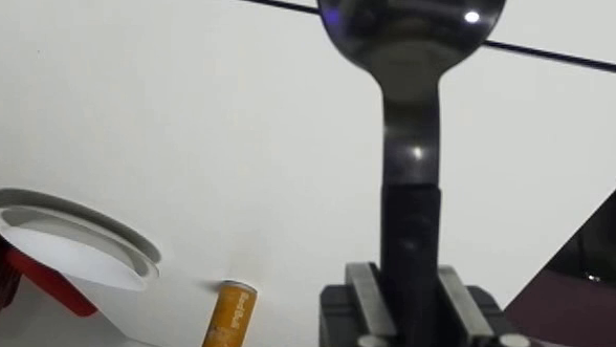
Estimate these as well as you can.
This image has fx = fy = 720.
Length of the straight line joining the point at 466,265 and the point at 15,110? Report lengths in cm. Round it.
Estimated: 50 centimetres.
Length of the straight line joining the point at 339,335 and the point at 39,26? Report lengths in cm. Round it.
Estimated: 50 centimetres.
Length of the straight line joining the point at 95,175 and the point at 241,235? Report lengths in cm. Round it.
Estimated: 19 centimetres.
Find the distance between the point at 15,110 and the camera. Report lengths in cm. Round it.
72 centimetres or so.
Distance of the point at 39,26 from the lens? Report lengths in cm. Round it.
I'd estimate 56 centimetres.
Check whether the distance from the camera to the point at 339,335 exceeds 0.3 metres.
No.
